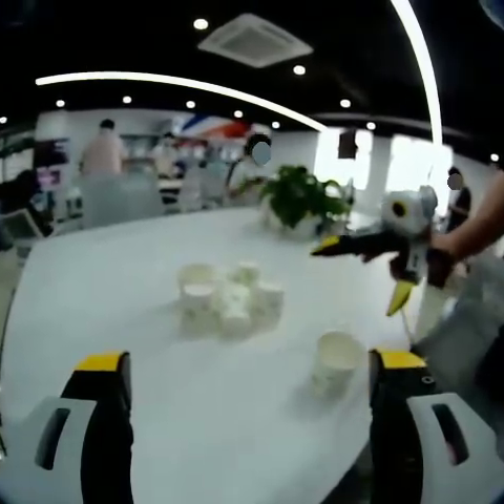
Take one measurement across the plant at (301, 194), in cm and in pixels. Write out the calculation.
Physical span ≈ 29.8 cm
Opposite edges: (278, 171), (328, 221)
Span in pixels = √((328 - 278)² + (221 - 171)²) = 71 px
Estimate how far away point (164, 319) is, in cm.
40.4
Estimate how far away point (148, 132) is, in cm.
416.5
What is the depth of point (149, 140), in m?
4.238
